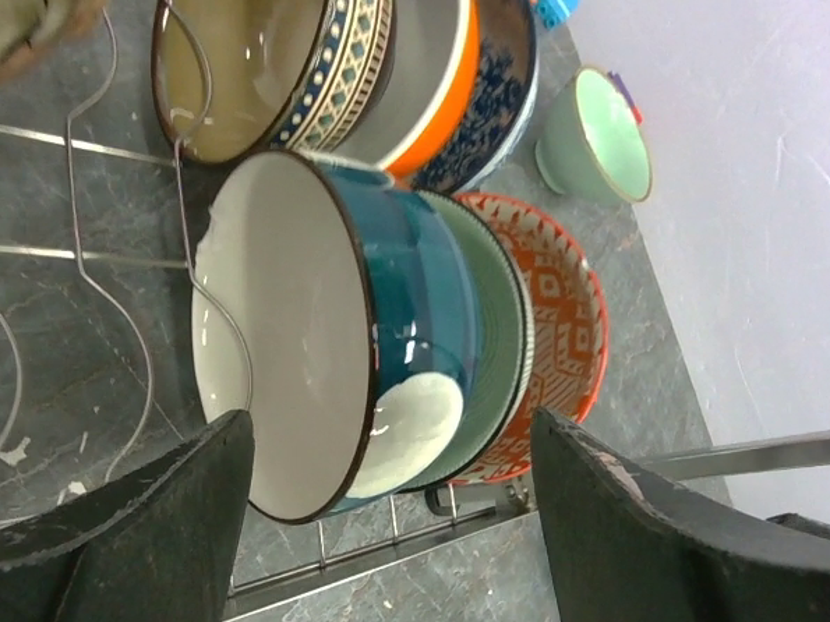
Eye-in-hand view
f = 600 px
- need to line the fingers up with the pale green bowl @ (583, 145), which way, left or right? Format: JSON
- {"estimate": "right"}
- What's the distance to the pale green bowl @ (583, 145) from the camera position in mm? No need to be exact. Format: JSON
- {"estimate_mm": 463}
